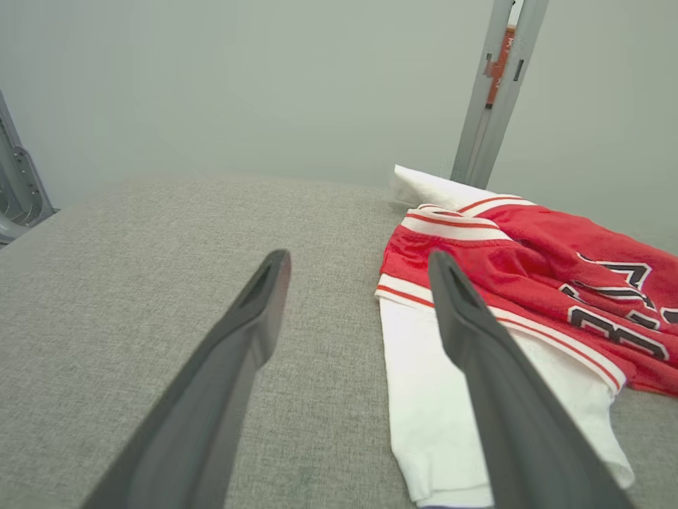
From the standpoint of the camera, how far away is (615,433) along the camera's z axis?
7.12 inches

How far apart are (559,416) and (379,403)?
0.471 feet

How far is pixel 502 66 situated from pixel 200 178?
0.535 metres

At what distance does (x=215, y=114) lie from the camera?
2.254 feet

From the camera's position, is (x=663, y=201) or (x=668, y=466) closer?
(x=668, y=466)

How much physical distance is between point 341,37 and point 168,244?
19.29 inches

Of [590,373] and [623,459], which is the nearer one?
[623,459]

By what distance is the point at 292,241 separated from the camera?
0.990 ft

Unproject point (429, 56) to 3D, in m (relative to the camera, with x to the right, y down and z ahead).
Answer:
(0.158, -0.347, 0.583)

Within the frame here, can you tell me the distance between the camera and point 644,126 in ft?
1.917

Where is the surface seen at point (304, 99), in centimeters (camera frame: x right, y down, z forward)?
(-6.7, -29.8, 65.0)

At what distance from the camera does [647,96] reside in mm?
557

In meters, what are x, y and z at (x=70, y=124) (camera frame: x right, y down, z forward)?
(-0.580, -0.281, 0.732)

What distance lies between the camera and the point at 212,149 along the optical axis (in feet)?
2.396

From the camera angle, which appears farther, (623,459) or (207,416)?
(623,459)

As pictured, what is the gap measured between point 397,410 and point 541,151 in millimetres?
642

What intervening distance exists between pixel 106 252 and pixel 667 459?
0.399m

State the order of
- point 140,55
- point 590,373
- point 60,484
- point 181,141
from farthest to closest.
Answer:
point 181,141 → point 140,55 → point 590,373 → point 60,484

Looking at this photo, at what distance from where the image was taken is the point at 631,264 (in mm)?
248

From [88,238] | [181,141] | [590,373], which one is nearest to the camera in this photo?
[590,373]

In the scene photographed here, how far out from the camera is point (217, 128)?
70.3cm

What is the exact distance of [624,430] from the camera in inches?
7.15

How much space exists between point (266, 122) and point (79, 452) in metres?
0.631
